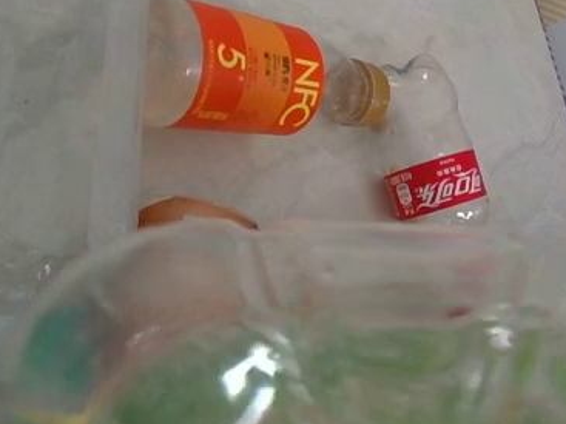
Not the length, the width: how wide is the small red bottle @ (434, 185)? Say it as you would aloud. six centimetres
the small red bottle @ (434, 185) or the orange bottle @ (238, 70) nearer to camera the orange bottle
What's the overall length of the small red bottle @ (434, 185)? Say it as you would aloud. ten centimetres
